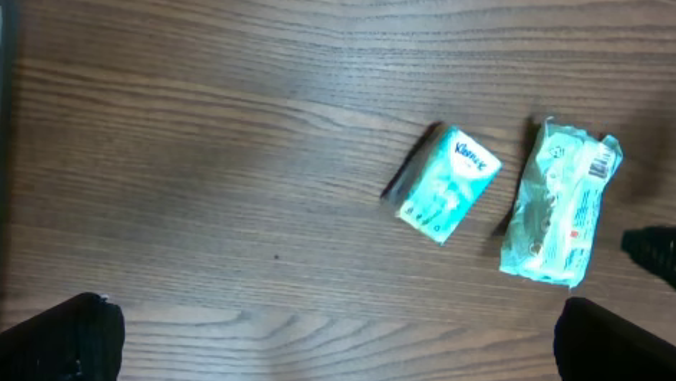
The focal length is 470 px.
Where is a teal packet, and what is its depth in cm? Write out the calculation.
Pixel: (445, 176)
Endpoints: (409, 224), (472, 140)
Size in the image = √((472 - 409)² + (224 - 140)²) = 105 px
Actual size ≈ 7.3 cm
Distance = focal length × actual size / size in the image = 470 × 7.3 / 105 = 32.7 cm
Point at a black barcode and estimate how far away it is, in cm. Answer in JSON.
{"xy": [599, 168], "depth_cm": 34.9}
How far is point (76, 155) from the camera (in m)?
0.309
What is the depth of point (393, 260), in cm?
36.2
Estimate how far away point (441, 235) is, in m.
0.332
